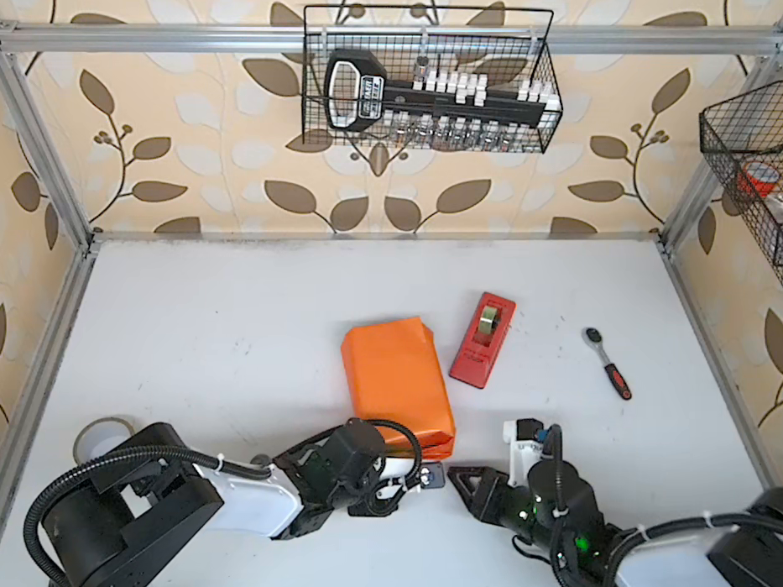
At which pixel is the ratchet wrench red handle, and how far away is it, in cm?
(592, 335), 106.1 cm
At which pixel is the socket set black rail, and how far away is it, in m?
(440, 107), 0.860 m
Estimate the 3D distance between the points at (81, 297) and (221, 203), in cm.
31.5
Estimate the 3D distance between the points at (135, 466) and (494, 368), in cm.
68.8
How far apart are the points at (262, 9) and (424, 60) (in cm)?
27.3
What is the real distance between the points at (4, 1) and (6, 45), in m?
0.062
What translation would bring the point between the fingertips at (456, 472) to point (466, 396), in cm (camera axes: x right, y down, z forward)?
3.9, -8.9, 12.5
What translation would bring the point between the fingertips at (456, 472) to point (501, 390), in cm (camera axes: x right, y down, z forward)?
9.6, -10.1, 12.0
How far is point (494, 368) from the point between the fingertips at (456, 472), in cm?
22.0
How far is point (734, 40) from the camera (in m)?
0.924
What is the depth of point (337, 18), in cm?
92.6
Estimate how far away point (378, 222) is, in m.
1.240
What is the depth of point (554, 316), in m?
1.102
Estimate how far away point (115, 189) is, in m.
1.187
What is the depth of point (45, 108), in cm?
105.1
